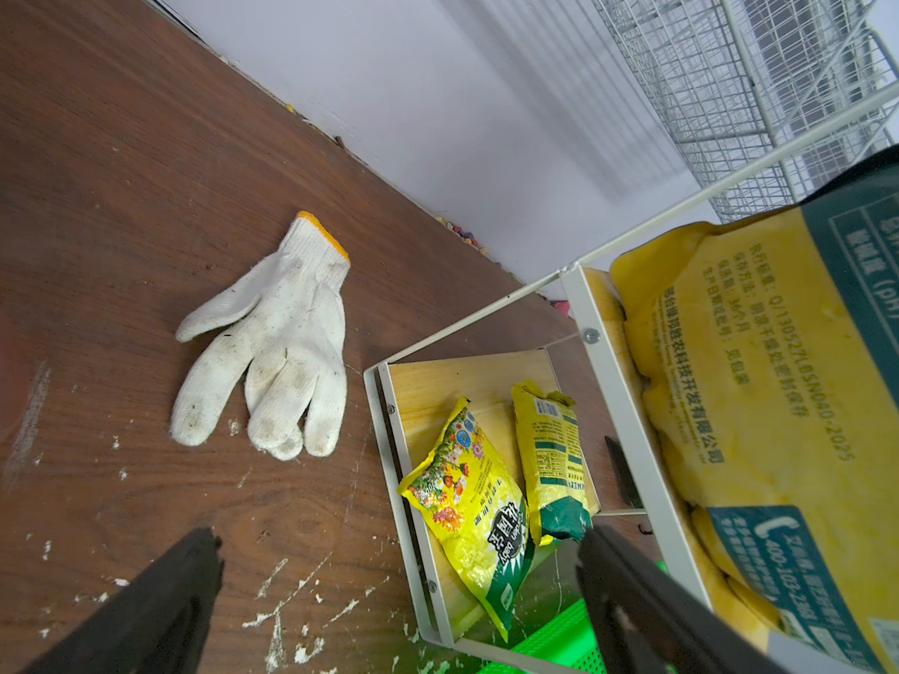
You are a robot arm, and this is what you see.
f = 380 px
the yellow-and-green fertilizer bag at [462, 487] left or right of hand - Right
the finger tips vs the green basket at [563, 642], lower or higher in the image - Higher
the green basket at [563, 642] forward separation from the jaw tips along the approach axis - 0.091m
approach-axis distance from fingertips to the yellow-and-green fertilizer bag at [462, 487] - 0.147m
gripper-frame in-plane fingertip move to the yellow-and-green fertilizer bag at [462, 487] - Right: 0.053m / down: 0.143m
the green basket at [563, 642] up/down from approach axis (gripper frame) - Down: 0.231m
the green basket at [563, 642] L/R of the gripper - Right
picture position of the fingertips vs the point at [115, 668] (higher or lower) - Higher
